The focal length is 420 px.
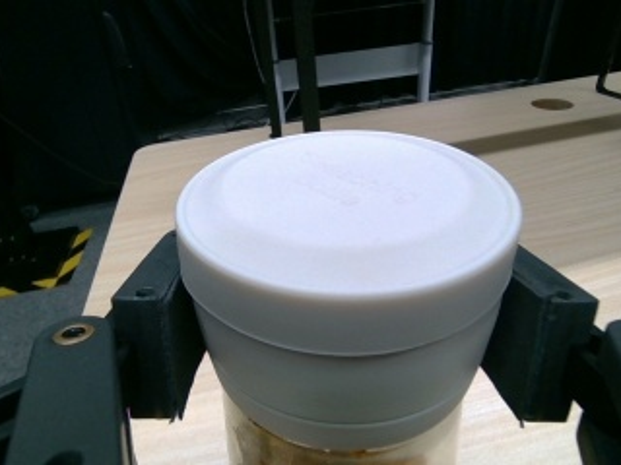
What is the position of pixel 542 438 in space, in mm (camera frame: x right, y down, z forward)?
(114, 102, 210)

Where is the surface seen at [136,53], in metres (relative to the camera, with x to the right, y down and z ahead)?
(-0.840, -0.868, 1.999)

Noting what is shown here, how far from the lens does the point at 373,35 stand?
1972 millimetres

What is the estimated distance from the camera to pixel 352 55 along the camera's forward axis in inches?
77.61

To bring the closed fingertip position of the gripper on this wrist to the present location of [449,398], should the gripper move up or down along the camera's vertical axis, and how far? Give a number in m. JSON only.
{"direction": "down", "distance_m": 0.022}

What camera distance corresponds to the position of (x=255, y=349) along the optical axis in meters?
0.07

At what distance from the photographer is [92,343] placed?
6.4cm

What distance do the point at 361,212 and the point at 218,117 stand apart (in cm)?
234.2

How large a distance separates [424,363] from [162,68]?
2.29m

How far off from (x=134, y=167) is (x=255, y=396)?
493 mm

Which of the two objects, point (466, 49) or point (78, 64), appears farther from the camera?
point (466, 49)

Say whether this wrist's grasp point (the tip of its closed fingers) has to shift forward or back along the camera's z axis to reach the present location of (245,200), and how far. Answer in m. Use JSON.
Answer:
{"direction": "back", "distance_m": 0.036}

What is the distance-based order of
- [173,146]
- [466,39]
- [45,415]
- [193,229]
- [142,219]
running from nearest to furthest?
1. [45,415]
2. [193,229]
3. [142,219]
4. [173,146]
5. [466,39]

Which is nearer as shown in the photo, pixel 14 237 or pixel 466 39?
pixel 14 237

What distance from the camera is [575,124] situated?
0.52m

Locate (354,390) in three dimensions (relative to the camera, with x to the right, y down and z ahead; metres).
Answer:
(0.007, 0.025, 0.067)

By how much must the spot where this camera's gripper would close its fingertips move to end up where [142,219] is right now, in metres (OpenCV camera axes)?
(-0.169, -0.020, 0.289)

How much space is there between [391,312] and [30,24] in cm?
166.3

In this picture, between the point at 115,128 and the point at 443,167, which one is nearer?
the point at 443,167

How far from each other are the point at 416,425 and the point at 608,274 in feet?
1.00

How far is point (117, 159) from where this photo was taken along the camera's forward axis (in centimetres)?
159.7

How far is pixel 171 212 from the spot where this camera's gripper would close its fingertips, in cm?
33.1

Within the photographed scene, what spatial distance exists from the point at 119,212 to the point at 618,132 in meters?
0.56

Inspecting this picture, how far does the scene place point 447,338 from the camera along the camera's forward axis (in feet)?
0.22

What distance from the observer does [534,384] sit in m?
0.07

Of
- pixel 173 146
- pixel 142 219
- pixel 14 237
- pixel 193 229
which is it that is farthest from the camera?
pixel 14 237

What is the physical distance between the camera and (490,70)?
8.079 ft
